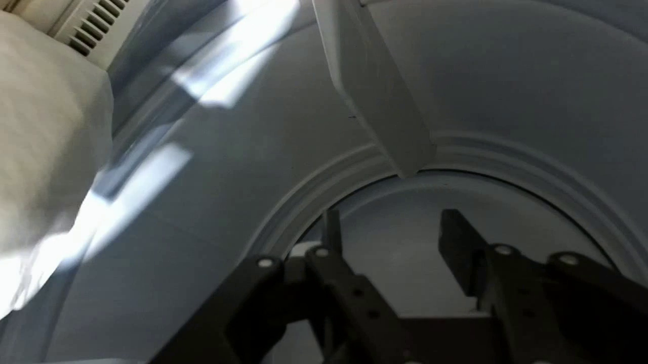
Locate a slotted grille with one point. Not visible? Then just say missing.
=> (99,27)
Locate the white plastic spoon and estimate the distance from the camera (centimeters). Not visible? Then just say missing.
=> missing
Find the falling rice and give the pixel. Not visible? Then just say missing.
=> missing
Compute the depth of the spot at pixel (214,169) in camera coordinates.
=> 58.2 cm.
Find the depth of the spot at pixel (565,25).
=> 39.0 cm.
